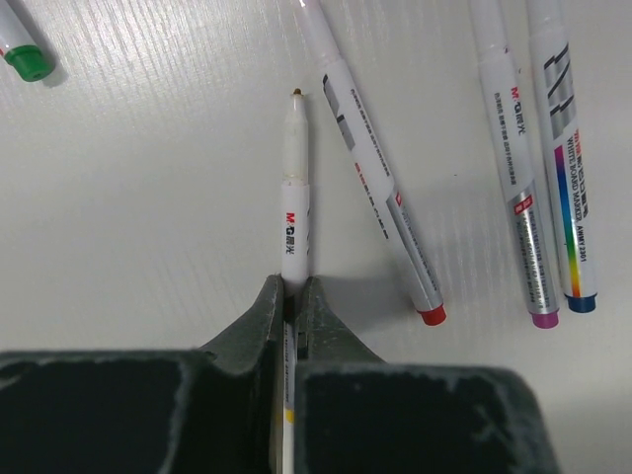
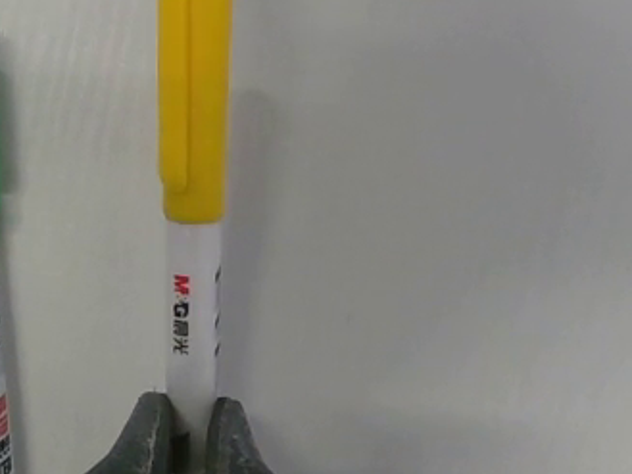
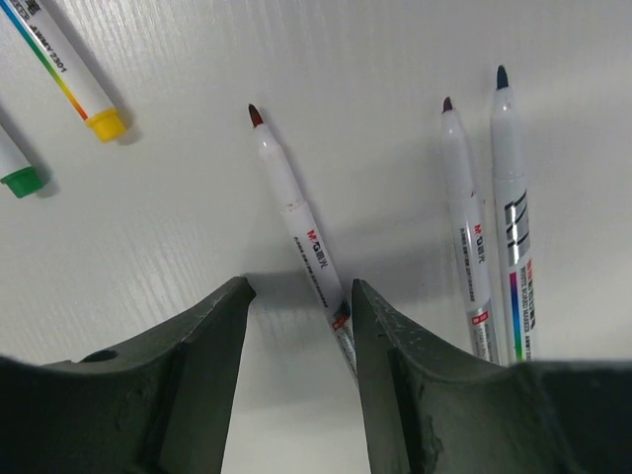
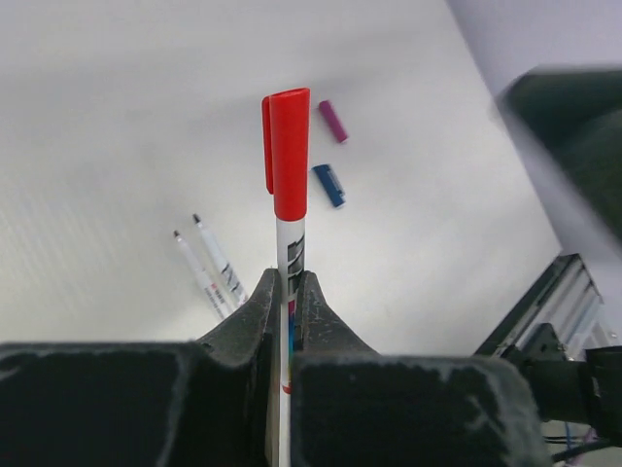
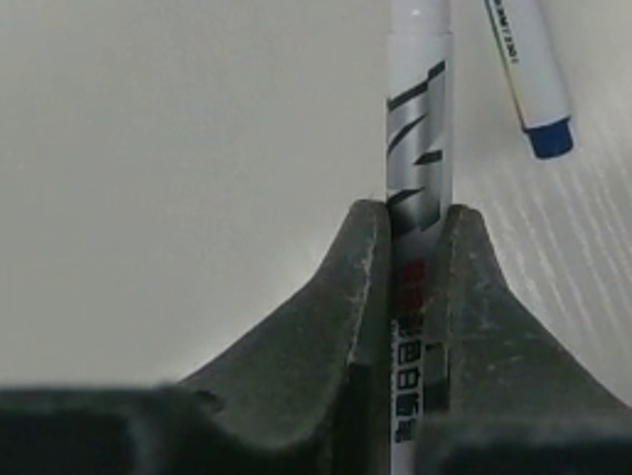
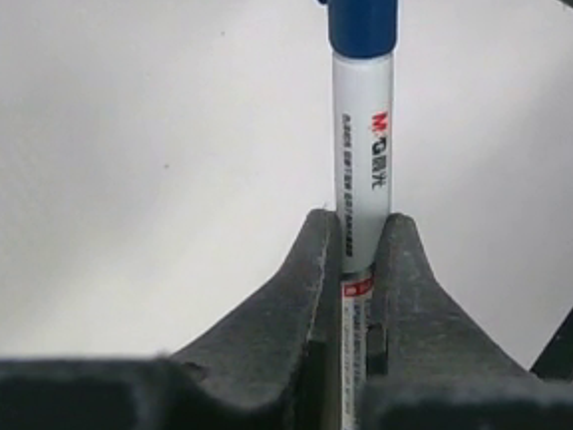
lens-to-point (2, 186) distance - 27 centimeters.
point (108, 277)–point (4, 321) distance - 3 centimeters.
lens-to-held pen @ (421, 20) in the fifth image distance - 13 centimeters.
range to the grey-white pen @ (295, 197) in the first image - 13 centimeters.
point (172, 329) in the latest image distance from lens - 29 centimeters.
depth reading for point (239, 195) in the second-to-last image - 20 centimeters.
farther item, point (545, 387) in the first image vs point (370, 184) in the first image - Point (545, 387) in the first image.
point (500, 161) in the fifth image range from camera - 20 centimeters.
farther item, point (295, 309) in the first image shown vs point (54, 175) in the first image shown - Point (54, 175) in the first image shown.
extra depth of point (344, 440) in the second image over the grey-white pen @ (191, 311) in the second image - 4 centimeters.
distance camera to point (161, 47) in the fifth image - 19 centimeters.
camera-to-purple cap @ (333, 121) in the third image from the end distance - 37 centimeters.
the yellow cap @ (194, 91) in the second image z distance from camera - 12 centimeters.
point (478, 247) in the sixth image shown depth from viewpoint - 36 centimeters.
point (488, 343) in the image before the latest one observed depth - 9 centimeters.
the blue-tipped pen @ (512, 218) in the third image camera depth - 14 centimeters.
